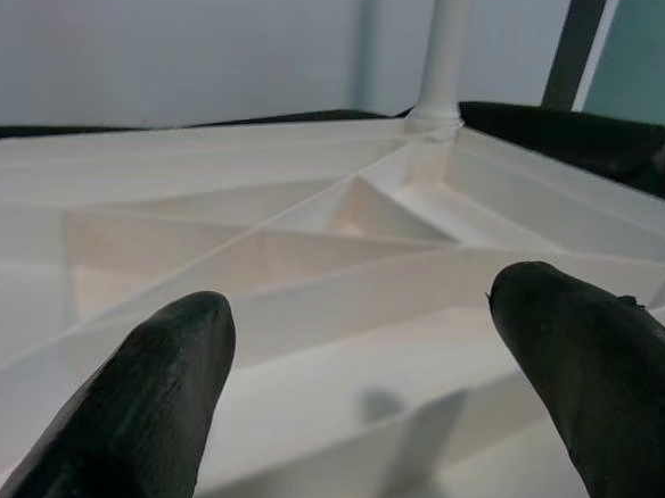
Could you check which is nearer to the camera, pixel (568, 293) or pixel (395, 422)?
pixel (568, 293)

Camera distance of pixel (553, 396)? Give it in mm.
83

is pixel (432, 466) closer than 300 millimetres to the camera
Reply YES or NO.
YES.

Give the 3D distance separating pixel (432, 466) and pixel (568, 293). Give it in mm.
77

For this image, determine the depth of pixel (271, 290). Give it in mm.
163

